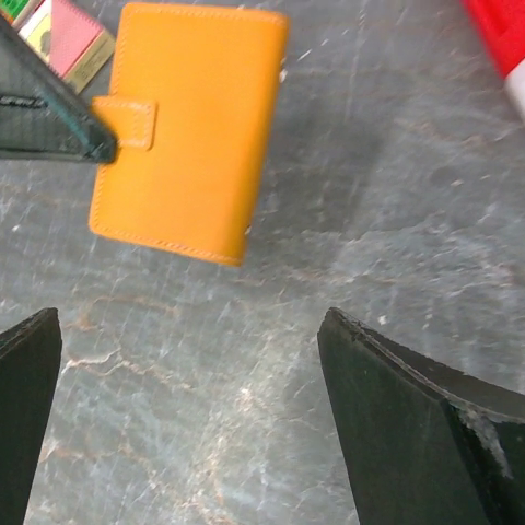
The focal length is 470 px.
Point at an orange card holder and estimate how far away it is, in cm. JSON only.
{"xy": [185, 109], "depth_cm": 20.1}
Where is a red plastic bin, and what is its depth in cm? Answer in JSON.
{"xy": [516, 22], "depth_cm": 19.6}
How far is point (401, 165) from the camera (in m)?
0.24
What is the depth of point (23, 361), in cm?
11.5
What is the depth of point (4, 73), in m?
0.19
